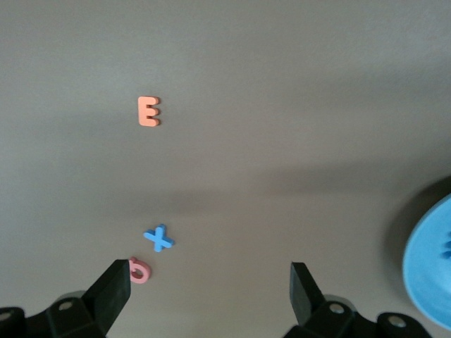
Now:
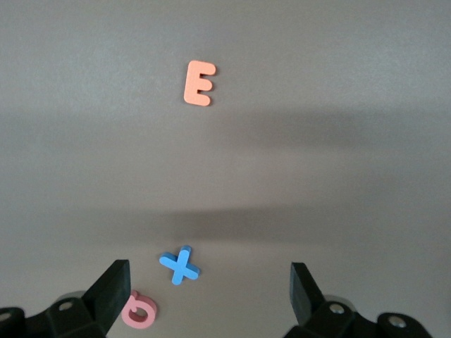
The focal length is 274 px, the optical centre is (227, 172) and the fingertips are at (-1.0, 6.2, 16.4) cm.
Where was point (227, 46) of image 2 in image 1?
[164, 83]
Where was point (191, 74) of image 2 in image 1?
[140, 106]
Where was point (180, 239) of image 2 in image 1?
[156, 219]
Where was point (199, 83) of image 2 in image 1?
[147, 111]
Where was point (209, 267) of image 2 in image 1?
[181, 239]
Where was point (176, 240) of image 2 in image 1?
[153, 220]
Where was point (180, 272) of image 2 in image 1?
[159, 243]
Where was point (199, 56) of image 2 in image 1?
[145, 91]
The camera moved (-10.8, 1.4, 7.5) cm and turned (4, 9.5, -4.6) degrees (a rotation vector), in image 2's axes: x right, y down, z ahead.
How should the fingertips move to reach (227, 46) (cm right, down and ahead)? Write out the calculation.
Same point in image 1: (164, 83)
Lens distortion: small
With the camera's turn undone = (164, 83) rotated by (-4, -9.5, 4.6) degrees = (123, 93)
Disparity in x = 123 - 227 = -104 px
Pixels from centre = 123 - 227 = -104 px
Depth = (focal length * move right - pixels from centre * move ahead) / disparity = (274 * (-10.8) - (-104) * 7.5) / (-104) = (-2959.2 - (-780)) / (-104) = -2179.2 / (-104) = 21.0 cm
Right of the camera = (x - centre x) * depth / focal length = (227 - 227) * 21.0 / 274 = 0.0 cm
Down from the camera = (y - centre y) * depth / focal length = (46 - 172) * 21.0 / 274 = -9.7 cm
Offset = (right, down, depth) - fingertips = (0.0, -9.7, 21.0) - (-1.0, 6.2, 16.4) = (1.0, -15.9, 4.6) cm
Between the fingers? no
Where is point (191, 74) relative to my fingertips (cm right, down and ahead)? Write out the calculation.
Same point in image 1: (140, 106)
Lens distortion: small
With the camera's turn undone = (140, 106) rotated by (-4, -9.5, 4.6) degrees = (94, 113)
Disparity in x = 94 - 191 = -97 px
Pixels from centre = 94 - 227 = -133 px
Depth = (focal length * move right - pixels from centre * move ahead) / disparity = (274 * (-10.8) - (-133) * 7.5) / (-97) = (-2959.2 - (-997.5)) / (-97) = -1961.7 / (-97) = 20.2 cm
Right of the camera = (x - centre x) * depth / focal length = (191 - 227) * 20.2 / 274 = -2.7 cm
Down from the camera = (y - centre y) * depth / focal length = (74 - 172) * 20.2 / 274 = -7.2 cm
Offset = (right, down, depth) - fingertips = (-2.7, -7.2, 20.2) - (-1.0, 6.2, 16.4) = (-1.7, -13.4, 3.8) cm
Between the fingers? no
